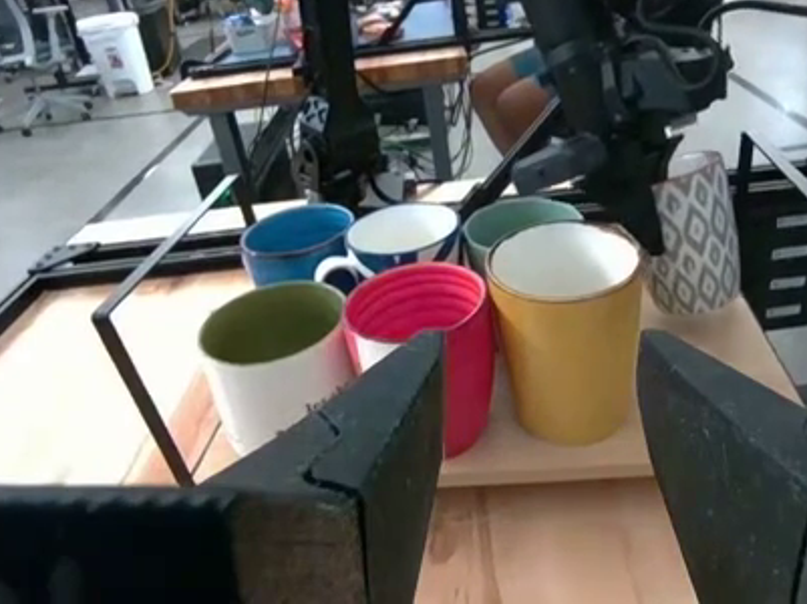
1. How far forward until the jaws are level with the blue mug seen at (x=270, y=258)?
approx. 34.0 centimetres
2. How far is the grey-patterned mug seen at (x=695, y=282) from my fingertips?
approx. 39.0 centimetres
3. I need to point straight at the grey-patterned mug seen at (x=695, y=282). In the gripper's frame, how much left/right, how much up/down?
right by 13.7 centimetres, then down by 13.1 centimetres
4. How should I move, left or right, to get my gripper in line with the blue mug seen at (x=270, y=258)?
left
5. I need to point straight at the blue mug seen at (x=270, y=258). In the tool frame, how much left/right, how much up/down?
left by 17.0 centimetres, then down by 11.2 centimetres
